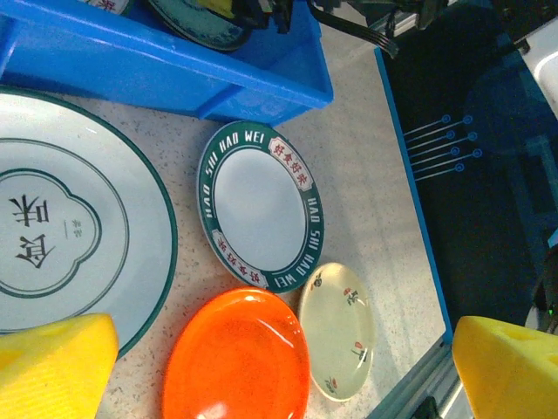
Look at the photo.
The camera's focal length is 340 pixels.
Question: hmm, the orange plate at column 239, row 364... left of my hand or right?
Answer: Left.

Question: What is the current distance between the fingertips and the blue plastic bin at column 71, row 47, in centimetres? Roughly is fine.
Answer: About 20 cm.

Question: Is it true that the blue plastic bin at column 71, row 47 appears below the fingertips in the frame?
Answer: No.

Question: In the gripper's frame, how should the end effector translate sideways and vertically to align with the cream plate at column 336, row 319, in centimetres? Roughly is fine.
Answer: Right: 6 cm; down: 24 cm.

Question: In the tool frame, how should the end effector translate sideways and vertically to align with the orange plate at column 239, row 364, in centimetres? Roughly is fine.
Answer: Left: 4 cm; down: 18 cm.

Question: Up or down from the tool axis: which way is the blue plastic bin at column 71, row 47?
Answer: Up.

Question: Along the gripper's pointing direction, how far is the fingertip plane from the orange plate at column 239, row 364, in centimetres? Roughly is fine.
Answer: About 13 cm.

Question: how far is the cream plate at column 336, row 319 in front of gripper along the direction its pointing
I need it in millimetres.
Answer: About 242 mm.

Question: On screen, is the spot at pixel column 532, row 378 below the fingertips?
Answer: Yes.

